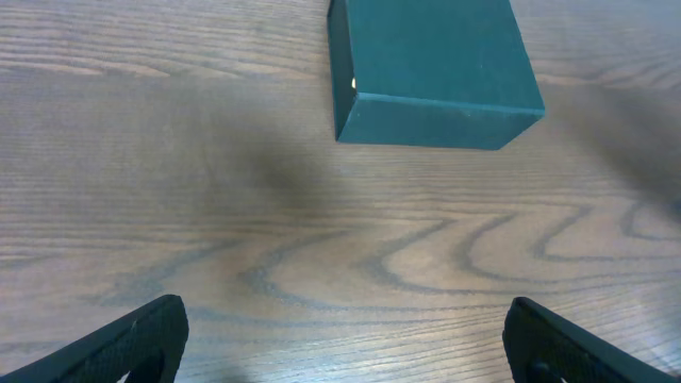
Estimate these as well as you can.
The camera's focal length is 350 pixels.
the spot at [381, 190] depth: 36.3 cm
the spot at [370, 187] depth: 36.1 cm
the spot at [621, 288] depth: 38.4 cm
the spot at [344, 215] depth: 34.4 cm
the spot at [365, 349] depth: 30.3 cm
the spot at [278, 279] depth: 30.9 cm
